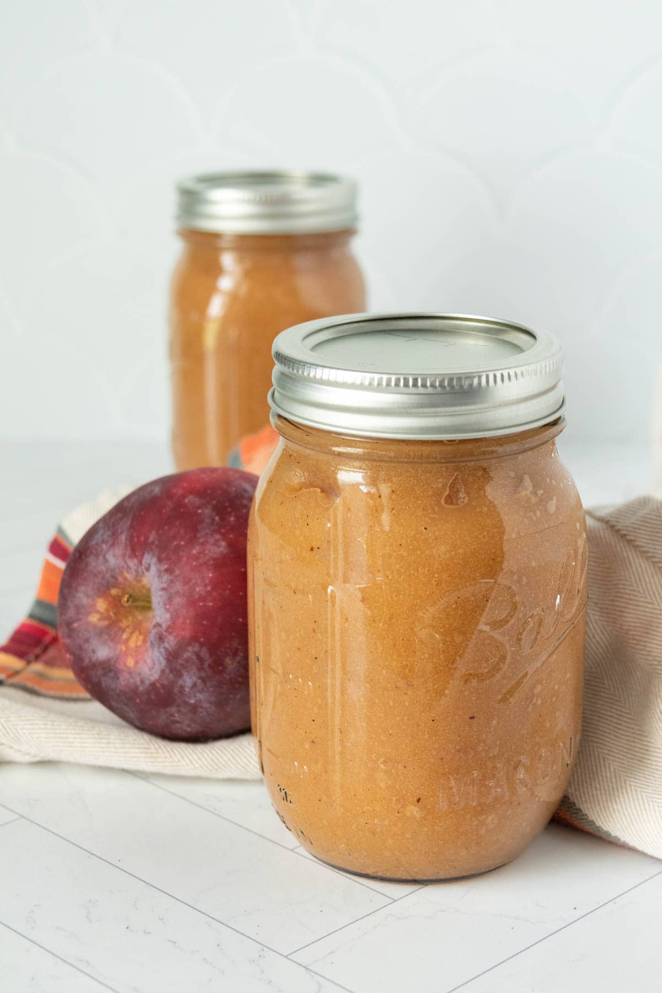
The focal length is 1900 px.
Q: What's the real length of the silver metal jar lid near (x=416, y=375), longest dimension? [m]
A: Approximately 0.068 meters
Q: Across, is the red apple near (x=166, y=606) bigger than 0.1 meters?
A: No
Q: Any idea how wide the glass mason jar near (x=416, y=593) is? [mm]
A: Approximately 81 millimeters
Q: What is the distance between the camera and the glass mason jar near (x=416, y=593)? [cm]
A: Approximately 44.8 centimeters
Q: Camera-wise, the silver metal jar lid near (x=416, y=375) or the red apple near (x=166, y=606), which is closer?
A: The silver metal jar lid
